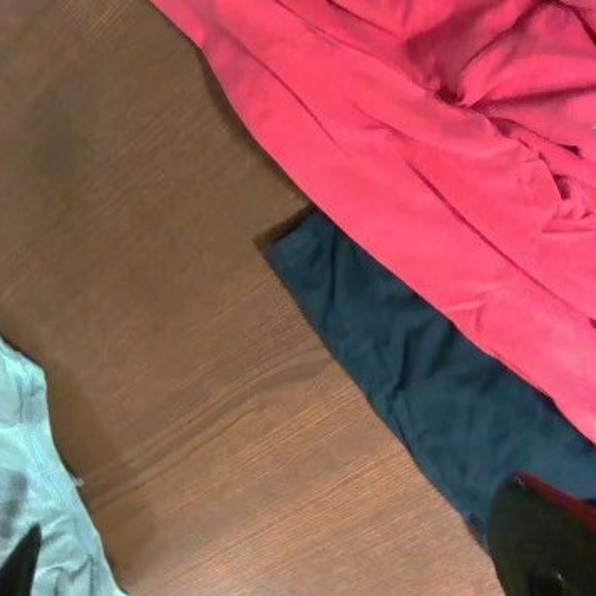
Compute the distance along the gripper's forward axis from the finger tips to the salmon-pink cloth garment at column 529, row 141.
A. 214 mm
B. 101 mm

A

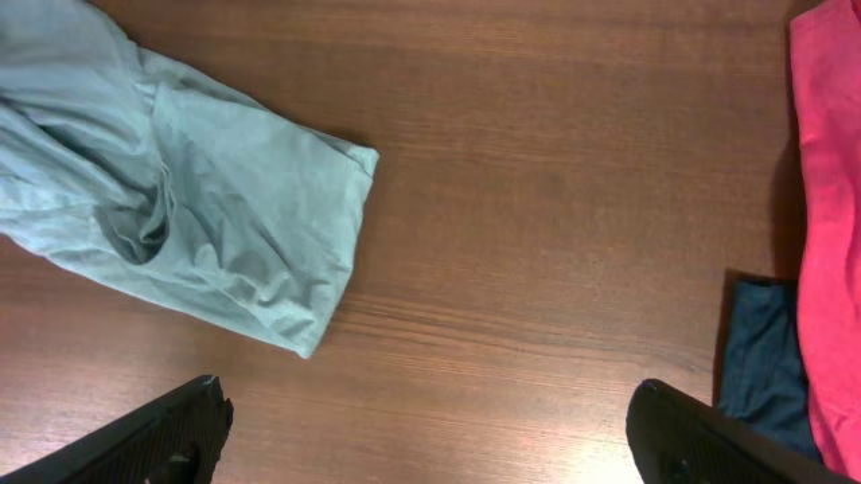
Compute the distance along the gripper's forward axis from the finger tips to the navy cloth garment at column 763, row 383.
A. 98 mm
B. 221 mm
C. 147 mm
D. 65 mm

B

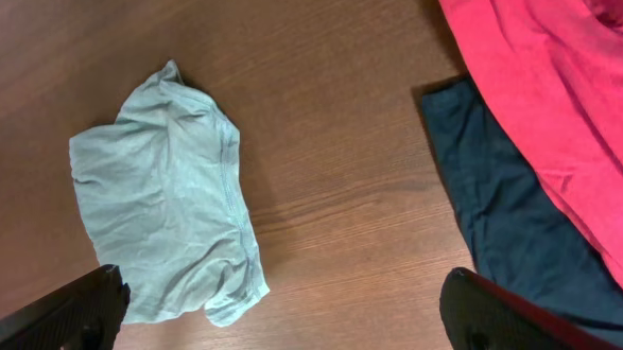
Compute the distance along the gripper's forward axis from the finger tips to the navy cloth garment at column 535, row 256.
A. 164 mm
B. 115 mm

A

